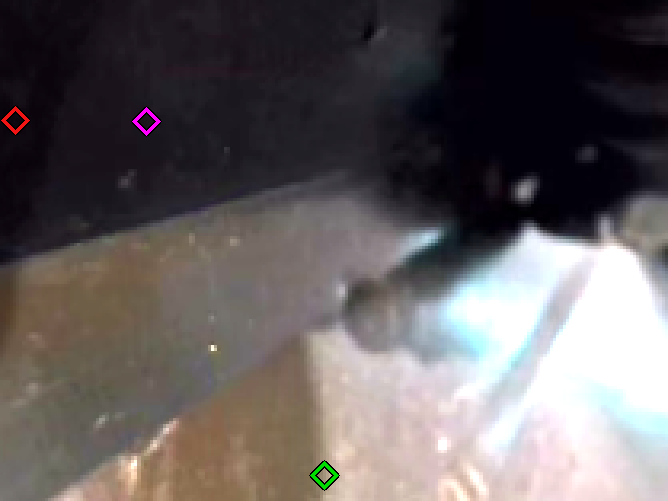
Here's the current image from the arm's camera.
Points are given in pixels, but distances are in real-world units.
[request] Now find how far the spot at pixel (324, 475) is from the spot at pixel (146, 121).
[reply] 7.6 cm
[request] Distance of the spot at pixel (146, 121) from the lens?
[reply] 9.0 cm
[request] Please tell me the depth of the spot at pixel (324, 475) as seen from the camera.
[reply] 7.9 cm
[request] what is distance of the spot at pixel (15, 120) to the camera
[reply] 6.4 cm
